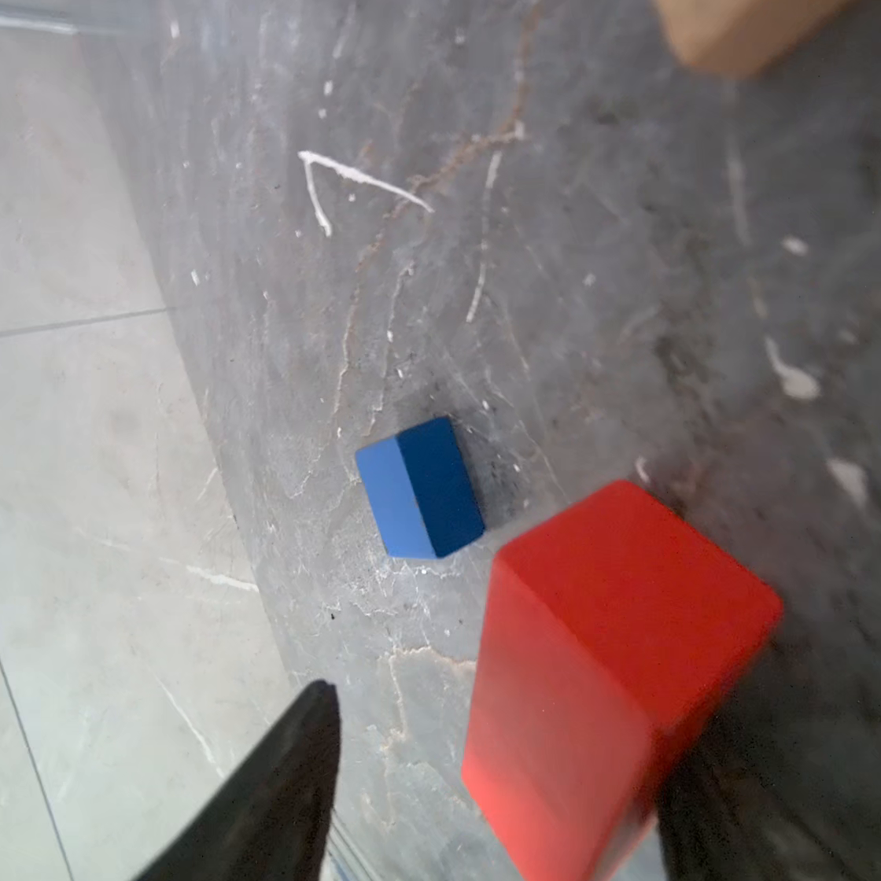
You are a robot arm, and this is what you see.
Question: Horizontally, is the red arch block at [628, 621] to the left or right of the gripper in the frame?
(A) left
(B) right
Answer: B

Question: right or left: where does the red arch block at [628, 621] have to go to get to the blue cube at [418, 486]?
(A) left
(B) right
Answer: A

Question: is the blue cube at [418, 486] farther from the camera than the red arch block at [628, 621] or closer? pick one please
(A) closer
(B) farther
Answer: B

